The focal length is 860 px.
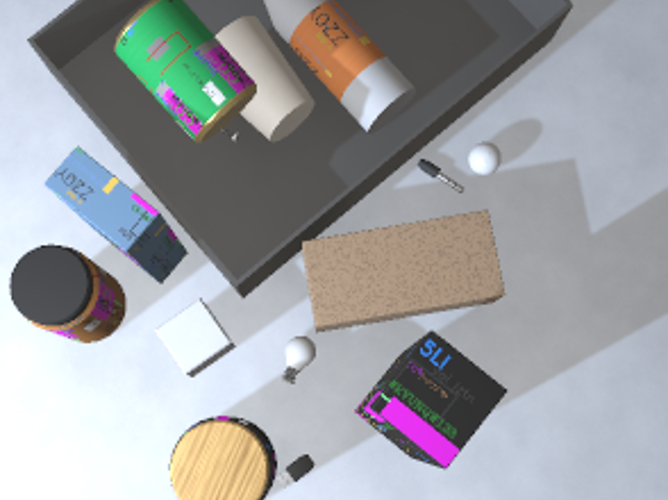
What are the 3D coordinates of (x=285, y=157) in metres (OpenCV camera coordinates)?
(-0.048, -0.090, 0.849)

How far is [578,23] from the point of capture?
2.914 feet

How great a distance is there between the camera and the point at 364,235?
30.90 inches

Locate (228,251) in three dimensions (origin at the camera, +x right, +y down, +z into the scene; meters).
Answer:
(-0.103, 0.001, 0.829)

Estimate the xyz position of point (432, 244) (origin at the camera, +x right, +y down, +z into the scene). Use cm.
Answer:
(8.9, -0.5, 78.5)

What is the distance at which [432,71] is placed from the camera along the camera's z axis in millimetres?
871

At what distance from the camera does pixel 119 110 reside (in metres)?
0.854

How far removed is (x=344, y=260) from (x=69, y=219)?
0.906ft

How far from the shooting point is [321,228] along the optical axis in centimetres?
81.7

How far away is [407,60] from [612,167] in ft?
0.741

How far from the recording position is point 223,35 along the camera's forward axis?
31.09 inches

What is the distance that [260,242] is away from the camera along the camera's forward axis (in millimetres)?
832

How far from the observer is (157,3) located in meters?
0.727

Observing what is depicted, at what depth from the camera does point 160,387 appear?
0.804 meters
